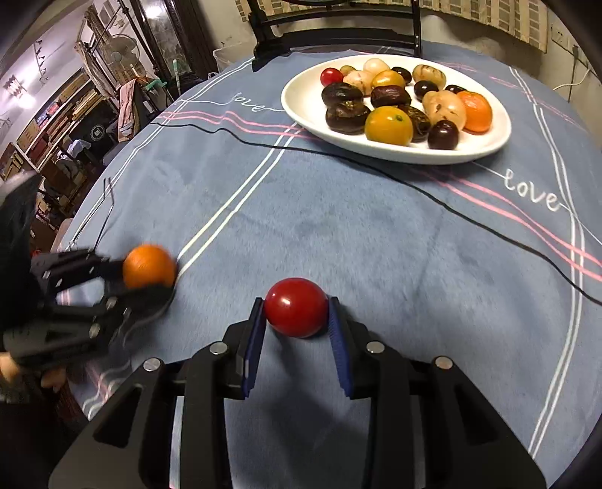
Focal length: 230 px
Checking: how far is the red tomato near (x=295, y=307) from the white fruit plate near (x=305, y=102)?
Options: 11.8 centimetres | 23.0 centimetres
23.0 centimetres
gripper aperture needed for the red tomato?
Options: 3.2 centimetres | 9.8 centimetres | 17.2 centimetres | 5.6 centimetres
3.2 centimetres
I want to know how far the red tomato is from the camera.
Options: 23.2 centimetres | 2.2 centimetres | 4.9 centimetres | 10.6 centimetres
10.6 centimetres
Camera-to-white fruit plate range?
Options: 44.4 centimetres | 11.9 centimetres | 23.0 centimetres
23.0 centimetres
